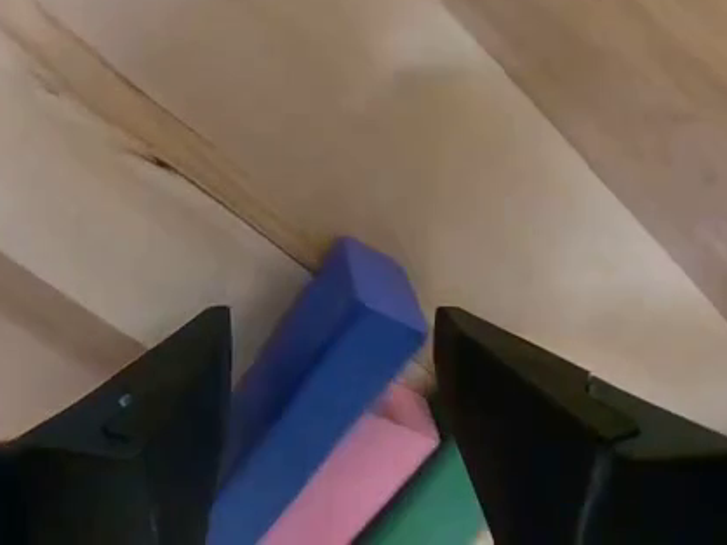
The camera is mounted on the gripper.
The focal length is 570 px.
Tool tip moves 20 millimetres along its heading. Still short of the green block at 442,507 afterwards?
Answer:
no
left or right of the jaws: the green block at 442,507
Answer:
right
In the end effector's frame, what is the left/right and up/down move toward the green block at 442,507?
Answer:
right: 25 millimetres, down: 55 millimetres
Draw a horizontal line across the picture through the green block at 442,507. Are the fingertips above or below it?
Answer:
above
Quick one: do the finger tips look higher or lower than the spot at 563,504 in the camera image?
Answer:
higher
